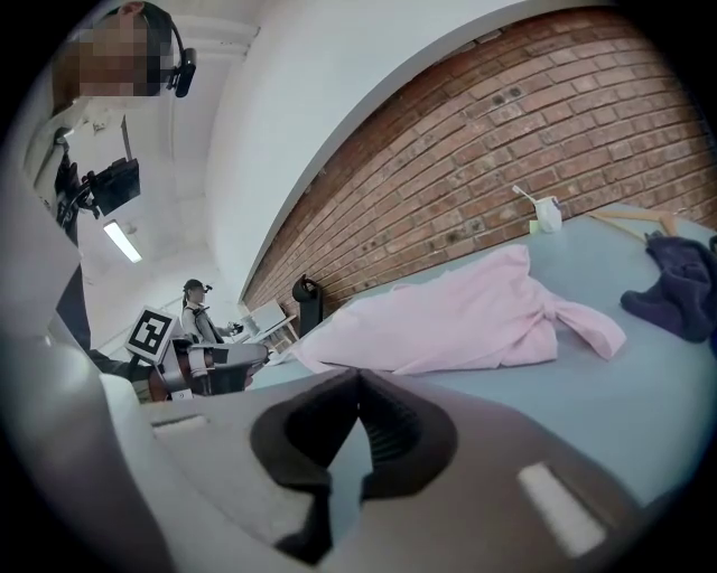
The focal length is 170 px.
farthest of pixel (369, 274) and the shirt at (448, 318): pixel (369, 274)
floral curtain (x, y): not in view
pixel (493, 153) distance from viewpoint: 37 cm
